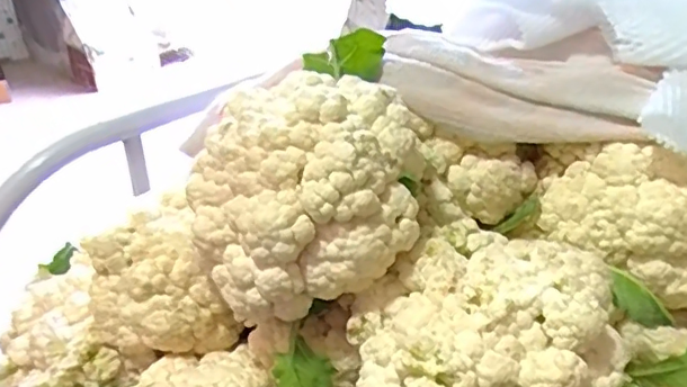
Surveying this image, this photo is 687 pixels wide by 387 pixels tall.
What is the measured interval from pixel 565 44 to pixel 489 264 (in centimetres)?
30.9

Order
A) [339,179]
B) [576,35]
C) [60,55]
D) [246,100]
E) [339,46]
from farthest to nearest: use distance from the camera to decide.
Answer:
1. [60,55]
2. [576,35]
3. [339,46]
4. [246,100]
5. [339,179]

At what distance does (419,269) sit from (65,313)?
309mm

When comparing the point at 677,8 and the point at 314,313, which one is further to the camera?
the point at 677,8

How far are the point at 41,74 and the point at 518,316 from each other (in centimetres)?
156.3

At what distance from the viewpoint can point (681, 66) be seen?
0.534 m

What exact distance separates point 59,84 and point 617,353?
1.607 metres

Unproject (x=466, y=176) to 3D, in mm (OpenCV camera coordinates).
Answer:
(100, -14, 518)

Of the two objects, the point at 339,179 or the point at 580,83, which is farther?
the point at 580,83

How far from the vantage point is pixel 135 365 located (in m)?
0.518

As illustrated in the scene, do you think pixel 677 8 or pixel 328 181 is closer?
pixel 328 181

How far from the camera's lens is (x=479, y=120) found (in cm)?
49.9

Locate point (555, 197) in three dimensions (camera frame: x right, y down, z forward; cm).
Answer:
(17.4, 0.3, 52.5)

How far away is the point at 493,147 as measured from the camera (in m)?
0.528

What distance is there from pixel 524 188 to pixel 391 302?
17.2cm

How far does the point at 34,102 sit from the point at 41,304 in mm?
1297

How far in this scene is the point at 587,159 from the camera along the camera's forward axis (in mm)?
530

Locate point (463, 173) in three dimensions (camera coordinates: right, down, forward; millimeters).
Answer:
(98, -16, 523)

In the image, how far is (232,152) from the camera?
42.8cm

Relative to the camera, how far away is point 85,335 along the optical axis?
0.510 meters

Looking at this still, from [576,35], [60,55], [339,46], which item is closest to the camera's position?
[339,46]

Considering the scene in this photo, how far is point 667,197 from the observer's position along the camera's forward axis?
48.9 cm

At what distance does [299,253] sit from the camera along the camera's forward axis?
0.412 m
